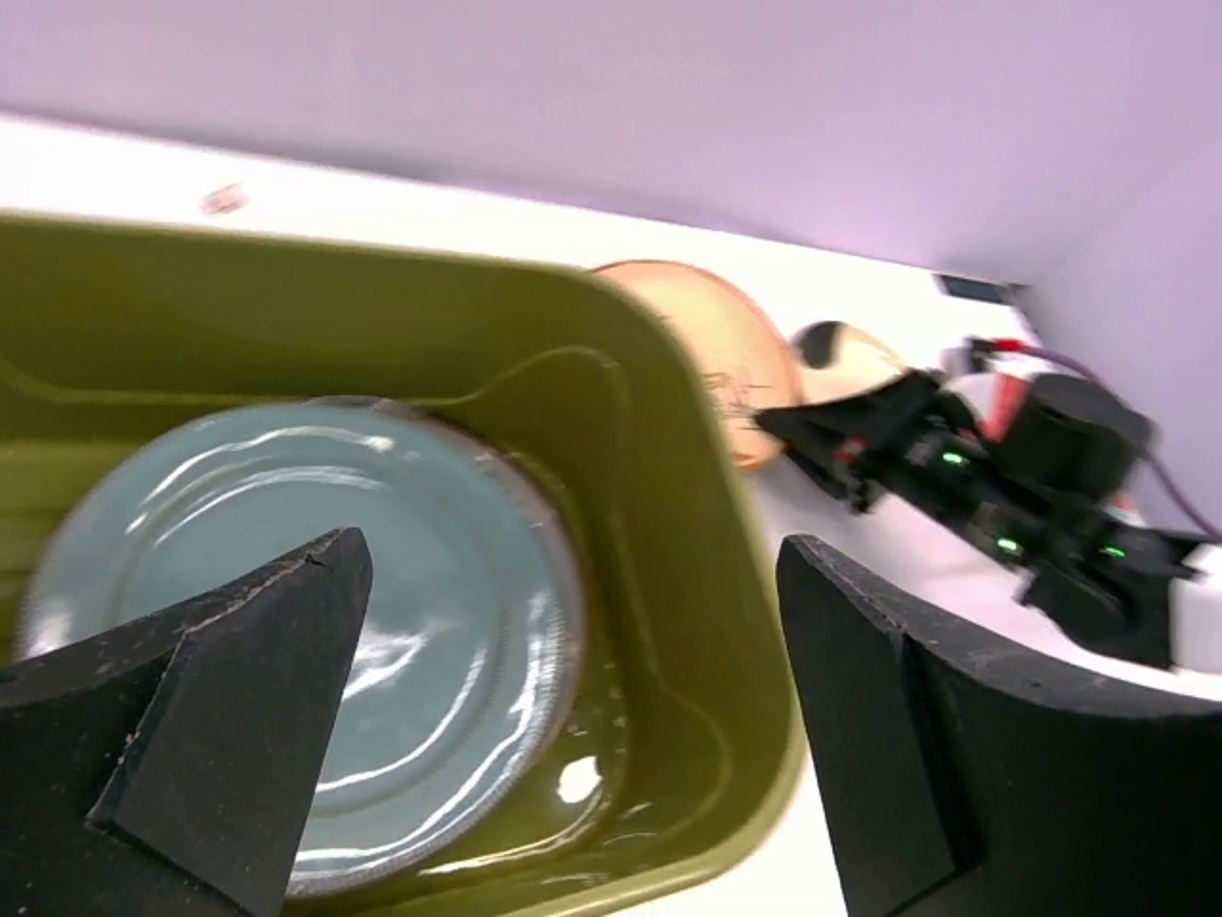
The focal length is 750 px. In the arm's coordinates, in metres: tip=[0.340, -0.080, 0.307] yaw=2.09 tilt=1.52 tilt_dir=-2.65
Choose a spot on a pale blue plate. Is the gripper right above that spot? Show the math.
Pale blue plate: at (461, 686)
Where the gripper would land: (396, 781)
Gap right in the picture ≈ 0.022 m
Gap up in the picture ≈ 0.043 m
Picture right, in the arm's axes = (cos(yaw), sin(yaw)) = (cos(2.09), sin(2.09)) = (-0.496, 0.868)
Picture up, in the arm's axes = (-sin(yaw), cos(yaw)) = (-0.868, -0.496)
Move = gap right · picture right + gap up · picture up = 0.022 · (-0.496, 0.868) + 0.043 · (-0.868, -0.496) = (-0.048, -0.002) m
Goal = tip + move = (0.340, -0.080) + (-0.048, -0.002) = (0.292, -0.082) m
Distance to move = √((-0.048)² + (-0.002)²) = 0.048 m
Lined up (within 0.02 m)? 0.048 ≥ 0.02, so no
